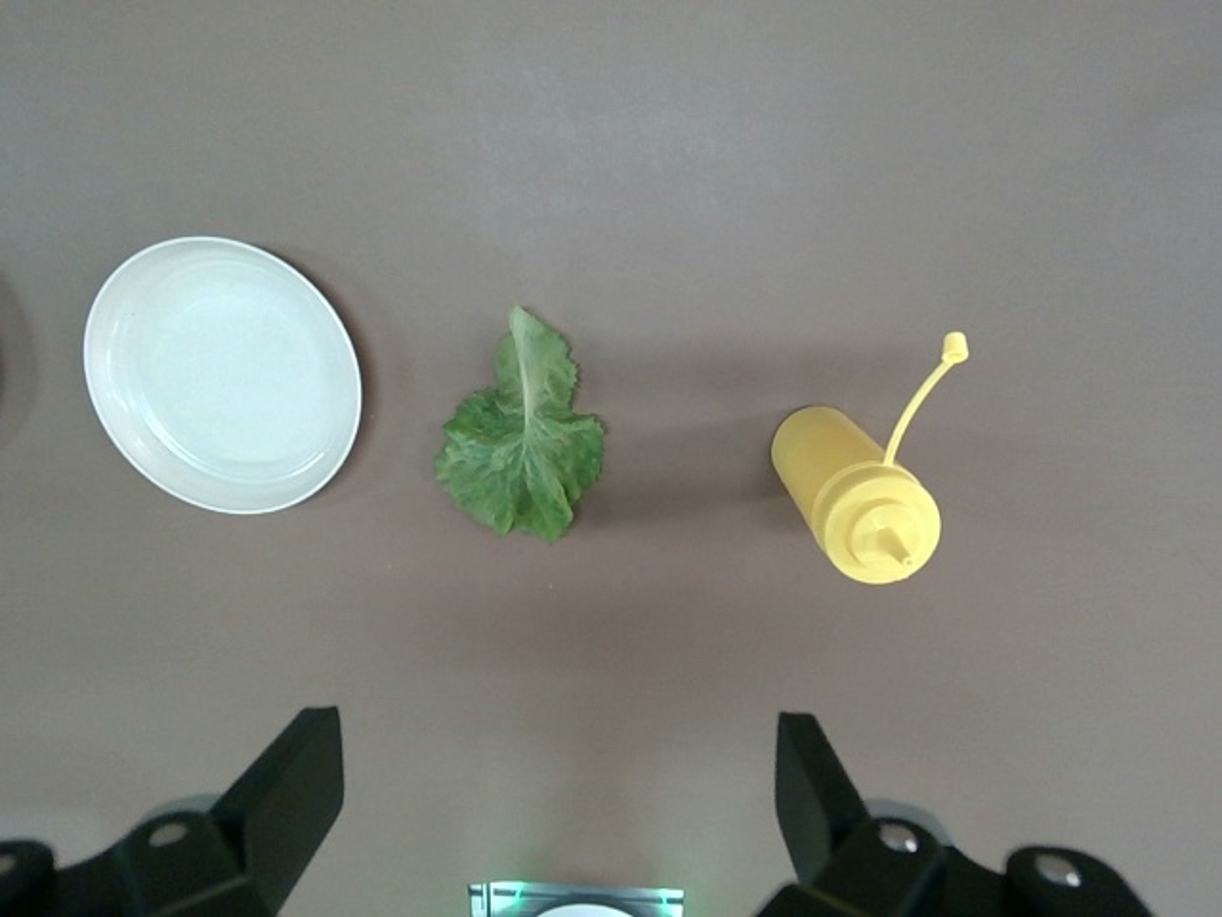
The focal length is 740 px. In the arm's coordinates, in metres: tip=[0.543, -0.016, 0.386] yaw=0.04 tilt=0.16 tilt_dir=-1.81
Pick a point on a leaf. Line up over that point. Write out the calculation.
Leaf: at (520, 457)
Where the gripper would land: (618, 401)
Error right in the picture ≈ -0.072 m
Error up in the picture ≈ -0.037 m
Picture right, in the arm's axes = (cos(yaw), sin(yaw)) = (cos(0.04), sin(0.04)) = (0.999, 0.040)
Picture up, in the arm's axes = (-sin(yaw), cos(yaw)) = (-0.040, 0.999)
Move = error right × picture right + error up × picture up = -0.072 × (0.999, 0.040) + (-0.037) × (-0.040, 0.999) = (-0.070, -0.040) m
New position = tip + move = (0.543, -0.016) + (-0.070, -0.040) = (0.473, -0.056) m
Length of the move = √((-0.070)² + (-0.040)²) = 0.081 m
Already lined up (within 0.02 m)? 0.081 ≥ 0.02, so no
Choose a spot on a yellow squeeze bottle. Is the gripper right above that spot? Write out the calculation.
Yellow squeeze bottle: at (871, 516)
Where the gripper would land: (618, 401)
Error right in the picture ≈ 0.112 m
Error up in the picture ≈ -0.004 m
Picture right, in the arm's axes = (cos(yaw), sin(yaw)) = (cos(0.04), sin(0.04)) = (0.999, 0.040)
Picture up, in the arm's axes = (-sin(yaw), cos(yaw)) = (-0.040, 0.999)
Move = error right × picture right + error up × picture up = 0.112 × (0.999, 0.040) + (-0.004) × (-0.040, 0.999) = (0.112, 0.000) m
New position = tip + move = (0.543, -0.016) + (0.112, 0.000) = (0.655, -0.016) m
Length of the move = √(0.112² + 0.000²) = 0.112 m
Lined up (within 0.02 m)? 0.112 ≥ 0.02, so no
